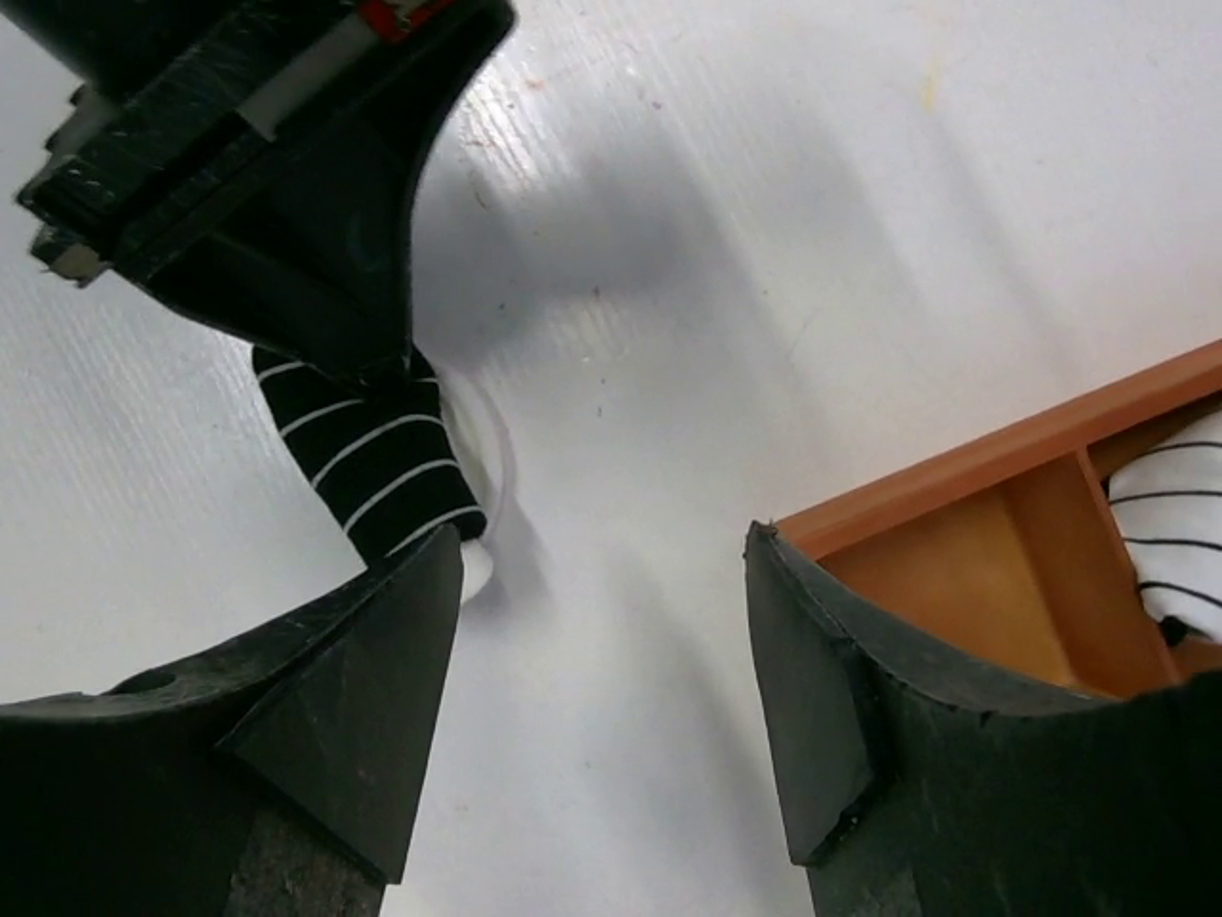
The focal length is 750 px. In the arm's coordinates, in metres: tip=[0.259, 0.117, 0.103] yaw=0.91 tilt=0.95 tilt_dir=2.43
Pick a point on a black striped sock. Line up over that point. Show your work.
Black striped sock: at (375, 457)
Where the gripper would land: (593, 531)
Offset right in the picture ≈ -0.061 m
Offset up in the picture ≈ 0.022 m
Picture right, in the arm's axes = (cos(yaw), sin(yaw)) = (cos(0.91), sin(0.91)) = (0.614, 0.790)
Picture up, in the arm's axes = (-sin(yaw), cos(yaw)) = (-0.790, 0.614)
Move = offset right × picture right + offset up × picture up = -0.061 × (0.614, 0.790) + 0.022 × (-0.790, 0.614) = (-0.055, -0.035) m
Target = tip + move = (0.259, 0.117) + (-0.055, -0.035) = (0.204, 0.082) m
Distance to move = √((-0.055)² + (-0.035)²) = 0.065 m
Already lined up (within 0.02 m)? 0.065 ≥ 0.02, so no
